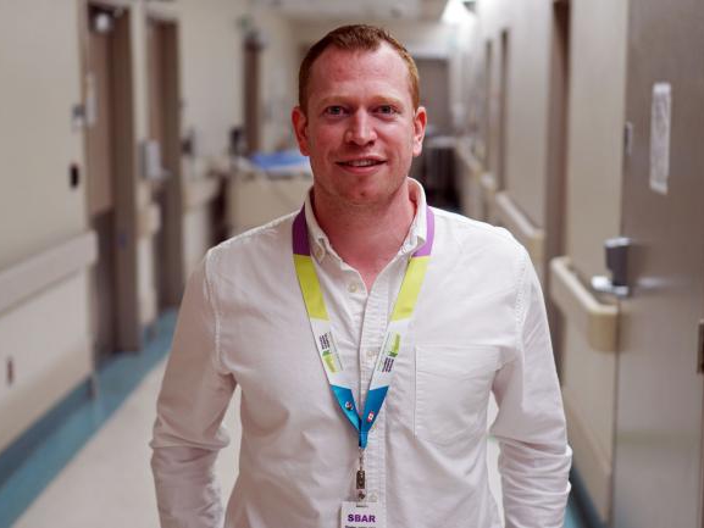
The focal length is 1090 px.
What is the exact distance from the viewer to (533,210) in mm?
6195

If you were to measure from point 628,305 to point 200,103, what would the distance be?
679 cm

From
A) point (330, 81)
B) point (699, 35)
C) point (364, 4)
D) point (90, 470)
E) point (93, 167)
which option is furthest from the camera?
point (364, 4)

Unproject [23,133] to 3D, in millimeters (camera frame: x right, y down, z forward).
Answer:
(-1473, -586, 4897)

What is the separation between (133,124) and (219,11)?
3828 millimetres

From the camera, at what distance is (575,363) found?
493cm

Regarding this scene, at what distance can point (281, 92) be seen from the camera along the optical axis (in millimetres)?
15794

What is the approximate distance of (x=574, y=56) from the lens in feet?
15.8

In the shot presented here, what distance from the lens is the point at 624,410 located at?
11.5ft

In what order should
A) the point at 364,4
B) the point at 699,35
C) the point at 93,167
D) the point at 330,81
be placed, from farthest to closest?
the point at 364,4, the point at 93,167, the point at 699,35, the point at 330,81

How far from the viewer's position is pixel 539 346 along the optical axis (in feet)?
6.44

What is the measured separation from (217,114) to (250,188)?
4.34ft

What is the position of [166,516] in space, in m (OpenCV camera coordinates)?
(-0.34, 0.47, 2.02)

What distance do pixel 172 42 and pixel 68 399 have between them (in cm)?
372

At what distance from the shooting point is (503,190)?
27.5 ft

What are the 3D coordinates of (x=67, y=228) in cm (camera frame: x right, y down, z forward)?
(-147, -18, 563)

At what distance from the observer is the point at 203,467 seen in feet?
6.77

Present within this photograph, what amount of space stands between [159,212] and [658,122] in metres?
5.78

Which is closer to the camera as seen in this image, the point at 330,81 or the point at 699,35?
the point at 330,81

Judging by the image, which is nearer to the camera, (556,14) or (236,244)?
(236,244)

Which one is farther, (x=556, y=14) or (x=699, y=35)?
(x=556, y=14)

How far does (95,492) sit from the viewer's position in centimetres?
452

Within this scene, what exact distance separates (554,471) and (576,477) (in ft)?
9.02
